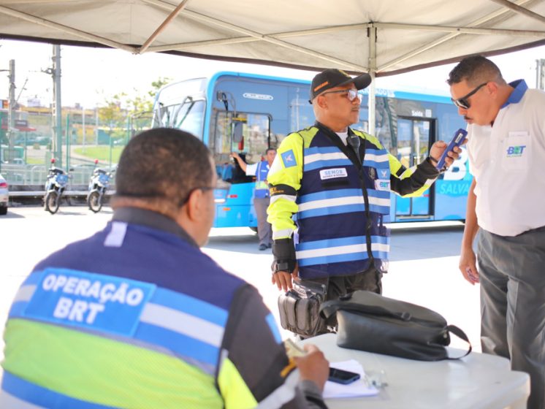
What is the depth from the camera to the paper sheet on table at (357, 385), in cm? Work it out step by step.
Opposite edges: (323, 391), (379, 391)
True size across the view ≈ 16.0 cm
Apparent size = 379 - 323 = 56 px
Focal length ≈ 590 px
Distance from the camera = focal length * true size / apparent size = 590 * 16.0 / 56 = 168.6 cm
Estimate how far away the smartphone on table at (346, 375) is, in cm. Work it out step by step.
Opposite edges: (328, 370), (360, 378)
True size across the view ≈ 9.7 cm
Apparent size = sqrt((360 - 328)^2 + (378 - 370)^2) = 33 px
Distance from the camera = focal length * true size / apparent size = 590 * 9.7 / 33 = 173.4 cm
